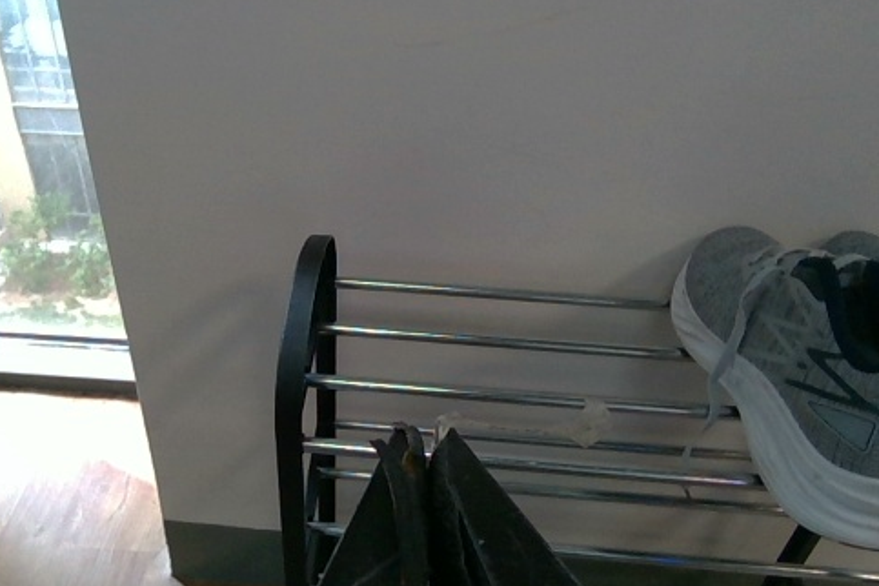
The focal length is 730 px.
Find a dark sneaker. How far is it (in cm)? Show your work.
Position in the image: (818, 341)
Opposite edges: (804, 252), (804, 525)
Span in pixels = 525 − 252 = 273 px
Physical span ≈ 15.0 cm
Distance from the camera = focal length × physical span / span in pixels = 730 × 15.0 / 273 = 40.1 cm
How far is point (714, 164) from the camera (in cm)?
51.8
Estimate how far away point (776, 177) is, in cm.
51.9
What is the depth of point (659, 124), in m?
0.506
